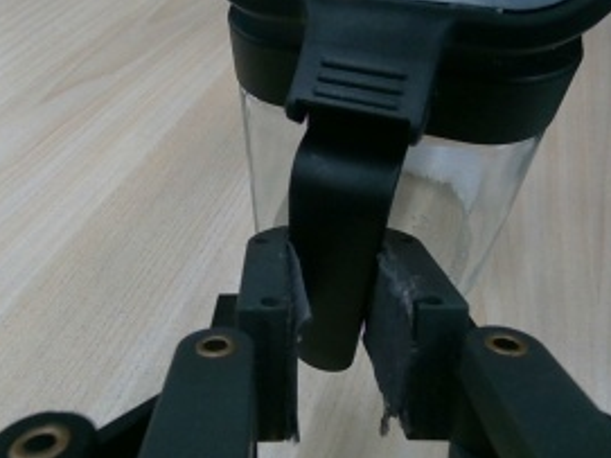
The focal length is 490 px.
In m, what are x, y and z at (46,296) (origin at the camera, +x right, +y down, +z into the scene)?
(-0.085, 0.022, 0.157)

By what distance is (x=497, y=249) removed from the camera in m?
0.17

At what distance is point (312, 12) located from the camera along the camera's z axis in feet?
0.24

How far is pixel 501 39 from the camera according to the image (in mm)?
67

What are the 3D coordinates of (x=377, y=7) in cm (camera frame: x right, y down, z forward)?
(1.0, -3.1, 7.0)

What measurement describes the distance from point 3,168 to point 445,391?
199 mm

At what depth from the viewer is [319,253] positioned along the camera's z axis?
0.09 meters

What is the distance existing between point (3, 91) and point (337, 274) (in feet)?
0.75

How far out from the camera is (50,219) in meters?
0.18

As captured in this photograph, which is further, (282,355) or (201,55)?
(201,55)

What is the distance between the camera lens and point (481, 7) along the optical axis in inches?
2.62

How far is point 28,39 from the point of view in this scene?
269 mm

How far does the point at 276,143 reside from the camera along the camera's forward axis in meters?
0.11

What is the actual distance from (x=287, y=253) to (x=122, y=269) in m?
0.10

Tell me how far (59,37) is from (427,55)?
0.27 metres

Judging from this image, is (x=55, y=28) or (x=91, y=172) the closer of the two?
(x=91, y=172)

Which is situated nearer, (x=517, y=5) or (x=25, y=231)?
(x=517, y=5)
